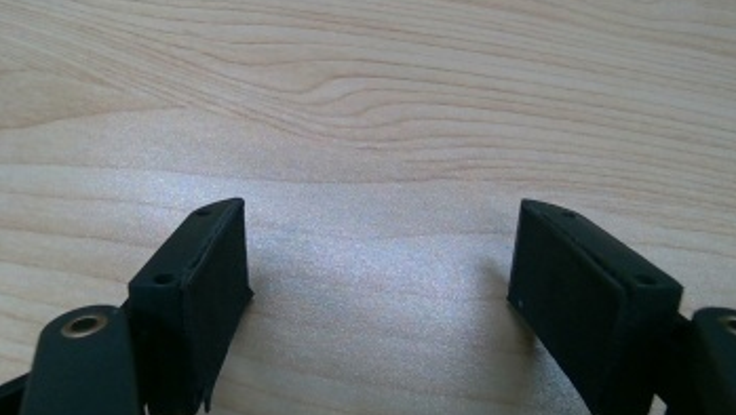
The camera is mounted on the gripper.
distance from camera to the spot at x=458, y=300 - 0.106 m
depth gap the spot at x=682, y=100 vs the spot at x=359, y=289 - 0.035 m
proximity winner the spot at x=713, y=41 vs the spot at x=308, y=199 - the spot at x=308, y=199
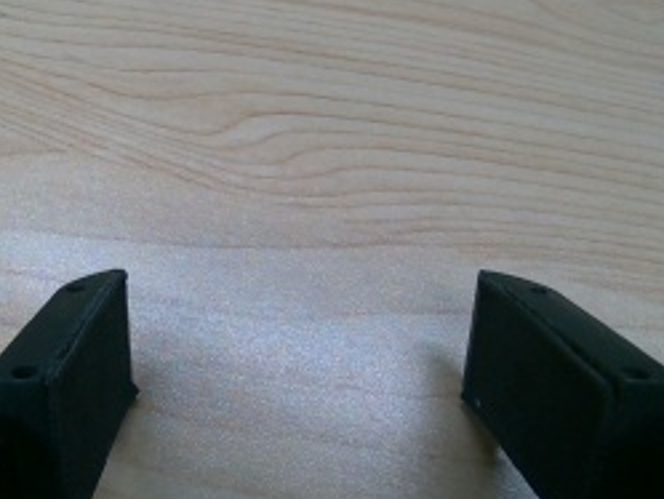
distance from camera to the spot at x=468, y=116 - 0.147 m
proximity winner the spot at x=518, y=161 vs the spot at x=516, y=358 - the spot at x=516, y=358
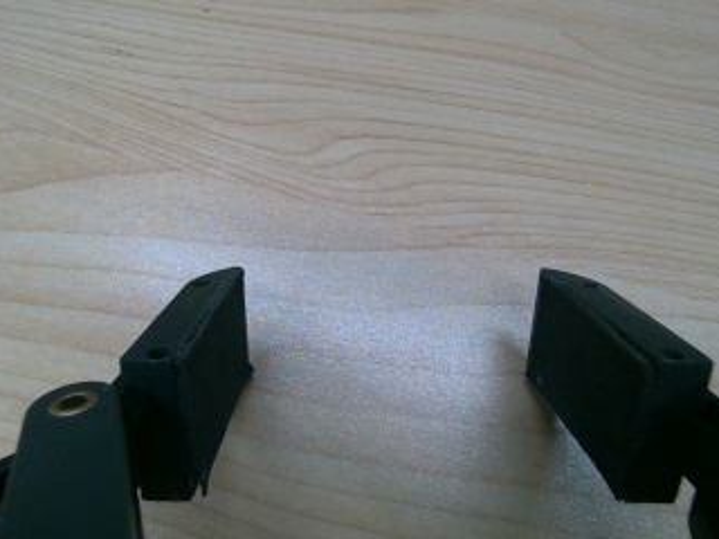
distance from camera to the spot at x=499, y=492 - 0.093 m
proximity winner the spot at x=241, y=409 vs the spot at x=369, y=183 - the spot at x=241, y=409
